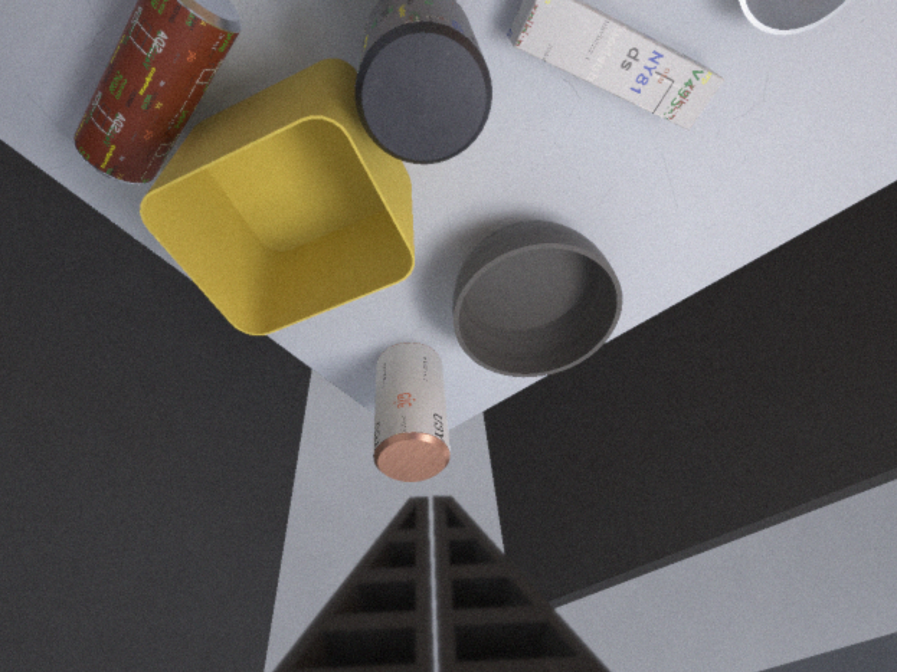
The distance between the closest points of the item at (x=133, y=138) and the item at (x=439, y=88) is 2.9 inches.
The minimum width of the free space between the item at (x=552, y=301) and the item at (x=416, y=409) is 1.8 inches.
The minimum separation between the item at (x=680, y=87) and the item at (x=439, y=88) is 0.9 inches.
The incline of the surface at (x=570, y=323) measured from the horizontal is 71°.
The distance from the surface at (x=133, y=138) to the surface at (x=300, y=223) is 5.3 inches.
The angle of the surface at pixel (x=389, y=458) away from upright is 90°.
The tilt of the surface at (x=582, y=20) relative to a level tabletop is 0°.
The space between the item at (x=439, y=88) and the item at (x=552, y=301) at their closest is 4.1 inches.
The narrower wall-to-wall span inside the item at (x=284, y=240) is 4.6 inches.
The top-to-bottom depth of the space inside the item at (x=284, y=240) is 4.3 inches.
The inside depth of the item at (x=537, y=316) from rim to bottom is 2.1 inches.
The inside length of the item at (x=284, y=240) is 5.3 inches.
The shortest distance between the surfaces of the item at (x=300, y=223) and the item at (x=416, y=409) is 5.1 inches.
